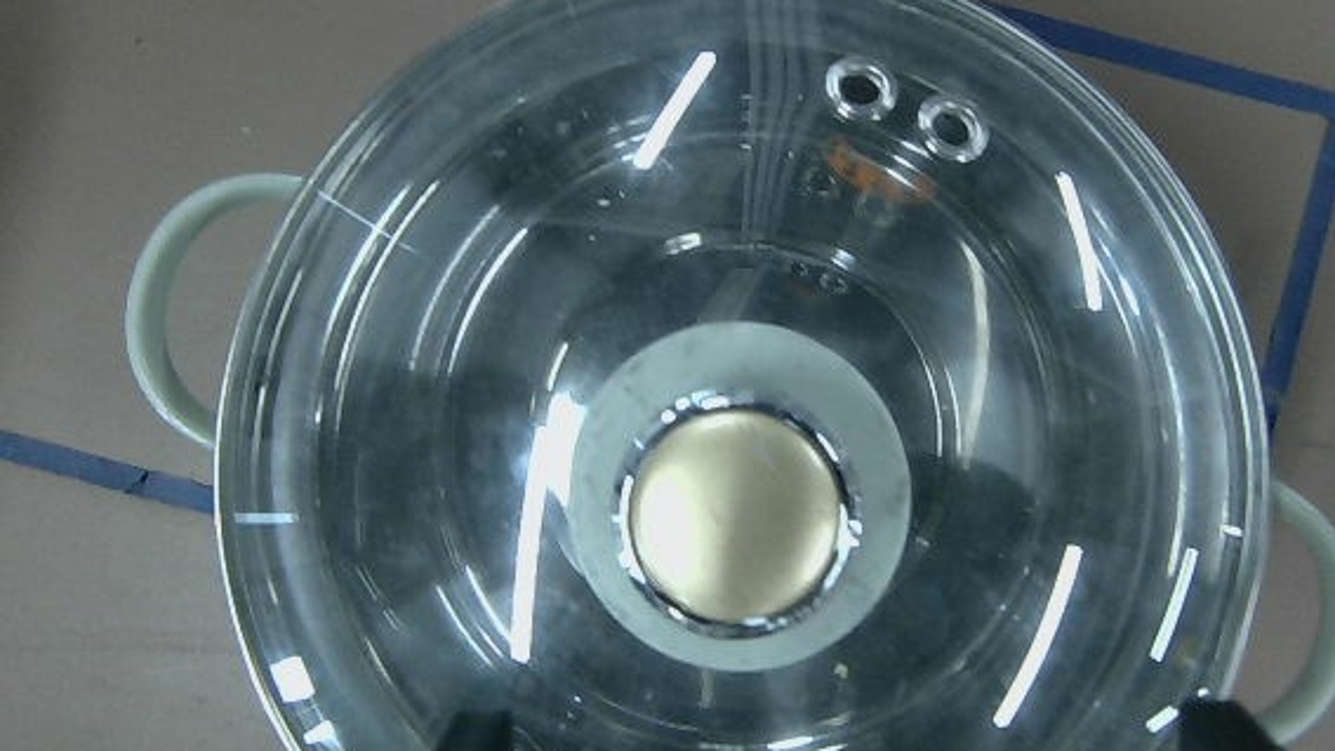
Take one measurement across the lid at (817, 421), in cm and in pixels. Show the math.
Actual size ≈ 23.8 cm
Opposite edges: (219, 426), (1257, 419)
Size in the image = √((1257 − 219)² + (426 − 419)²) = 1038 px
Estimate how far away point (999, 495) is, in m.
0.316
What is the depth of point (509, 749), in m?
0.145
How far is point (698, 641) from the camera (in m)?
0.208
